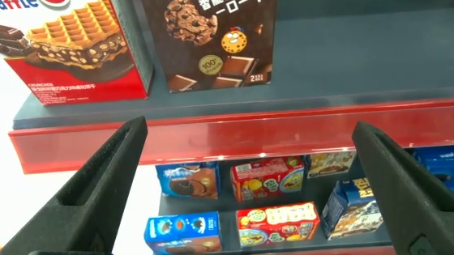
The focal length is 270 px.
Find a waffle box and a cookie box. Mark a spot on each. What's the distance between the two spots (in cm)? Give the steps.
Waffle box: pixel (213, 27), depth: about 18.7 cm
Cookie box: pixel (276, 224), depth: about 46.7 cm
Offset across the image: about 24.3 cm
Depth offset = 46.7 - 18.7 = 28.0 cm
Total distance = sqrt(offset across the image^2 + depth offset^2) = sqrt(24.3^2 + 28.0^2) = 37.1 cm
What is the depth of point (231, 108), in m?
0.21
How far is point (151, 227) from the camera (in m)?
0.46
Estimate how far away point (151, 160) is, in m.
0.22
